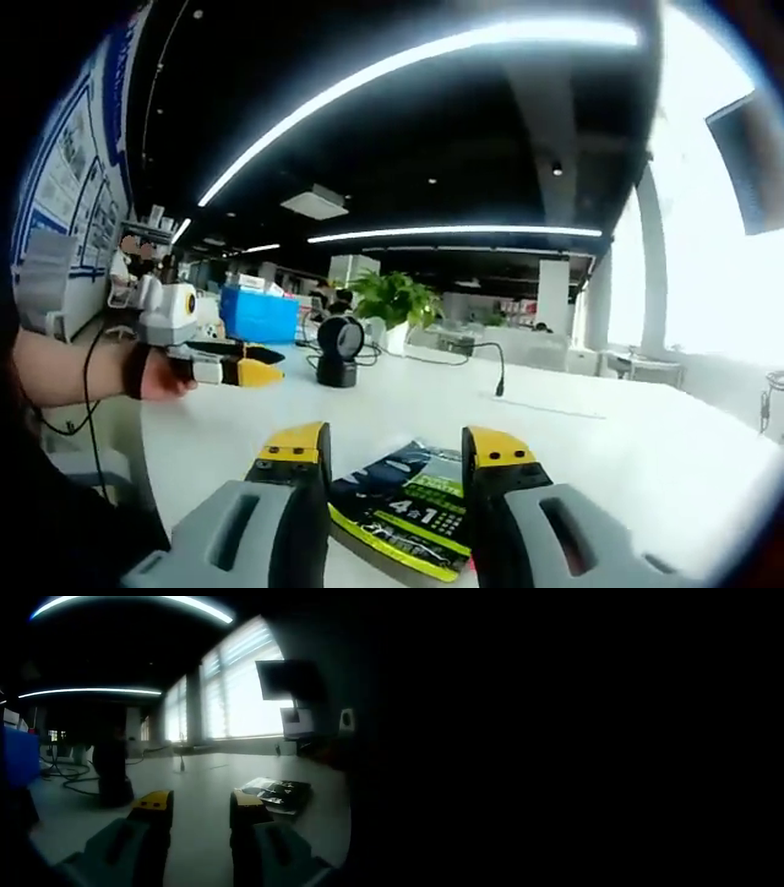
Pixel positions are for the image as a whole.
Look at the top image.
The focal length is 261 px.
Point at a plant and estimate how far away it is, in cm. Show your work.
Position in the image: (395, 298)
Endpoints: (357, 299), (439, 299)
Size in pixels = 439 − 357 = 82 px
True size ≈ 32.0 cm
Distance from the camera = focal length × true size ÷ size in pixels = 261 × 32.0 ÷ 82 = 101.9 cm
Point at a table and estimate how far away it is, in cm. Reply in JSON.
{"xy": [588, 429], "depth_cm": 32.6}
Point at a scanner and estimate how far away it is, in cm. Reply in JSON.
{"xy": [337, 349], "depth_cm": 45.6}
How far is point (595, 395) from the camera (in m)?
0.550
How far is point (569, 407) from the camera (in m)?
0.455
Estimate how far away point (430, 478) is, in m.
0.185
